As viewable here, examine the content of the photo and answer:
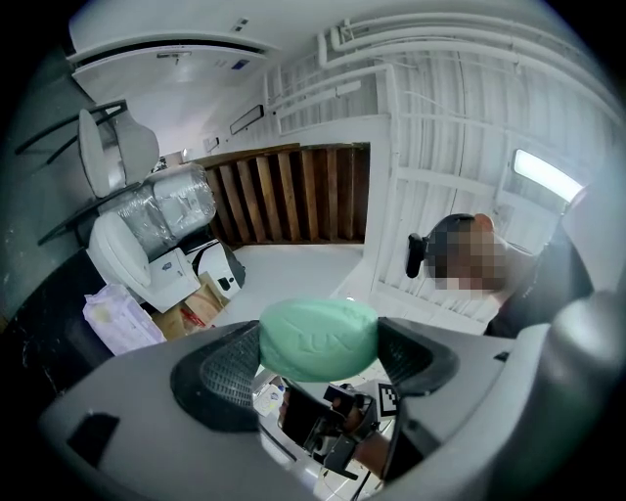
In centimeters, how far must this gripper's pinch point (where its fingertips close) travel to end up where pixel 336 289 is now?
150.7

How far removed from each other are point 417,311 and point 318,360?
2.642 metres

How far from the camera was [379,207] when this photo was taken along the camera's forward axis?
150.4 cm

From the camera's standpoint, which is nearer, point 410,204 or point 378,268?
point 410,204

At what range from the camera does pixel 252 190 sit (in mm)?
1846

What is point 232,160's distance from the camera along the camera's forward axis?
1600 mm

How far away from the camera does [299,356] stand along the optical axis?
2.80 inches

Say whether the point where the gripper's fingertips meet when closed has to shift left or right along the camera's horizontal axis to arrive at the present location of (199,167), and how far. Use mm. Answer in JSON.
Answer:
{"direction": "left", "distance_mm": 946}

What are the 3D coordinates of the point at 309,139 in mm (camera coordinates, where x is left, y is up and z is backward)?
(65, 1390, -1595)

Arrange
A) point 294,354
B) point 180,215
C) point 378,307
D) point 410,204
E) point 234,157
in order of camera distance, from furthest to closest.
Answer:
point 378,307, point 234,157, point 410,204, point 180,215, point 294,354

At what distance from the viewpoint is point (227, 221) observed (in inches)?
82.44

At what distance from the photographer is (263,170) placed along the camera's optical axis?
1637 mm

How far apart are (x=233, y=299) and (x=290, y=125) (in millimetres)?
2570

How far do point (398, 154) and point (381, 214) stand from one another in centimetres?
64.3

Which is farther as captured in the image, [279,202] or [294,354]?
[279,202]

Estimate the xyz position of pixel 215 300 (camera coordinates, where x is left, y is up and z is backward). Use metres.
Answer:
(0.781, -0.400, -1.005)

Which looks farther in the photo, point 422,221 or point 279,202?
point 279,202

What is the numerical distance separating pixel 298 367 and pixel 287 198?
189.8 centimetres

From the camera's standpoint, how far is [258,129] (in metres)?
2.207

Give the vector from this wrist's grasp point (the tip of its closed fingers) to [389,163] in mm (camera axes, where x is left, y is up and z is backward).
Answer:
(-707, 879, -1094)

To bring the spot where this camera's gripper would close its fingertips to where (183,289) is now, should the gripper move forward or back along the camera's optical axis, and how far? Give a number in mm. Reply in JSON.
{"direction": "forward", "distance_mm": 626}

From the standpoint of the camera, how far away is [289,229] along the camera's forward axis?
204.1 centimetres

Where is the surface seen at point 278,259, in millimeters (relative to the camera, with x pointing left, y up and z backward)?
(503, -131, -1999)

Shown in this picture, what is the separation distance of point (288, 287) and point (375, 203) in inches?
52.26

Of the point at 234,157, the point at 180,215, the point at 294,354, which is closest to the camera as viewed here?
the point at 294,354

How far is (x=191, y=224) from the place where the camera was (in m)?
0.986

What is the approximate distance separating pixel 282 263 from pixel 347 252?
3.032ft
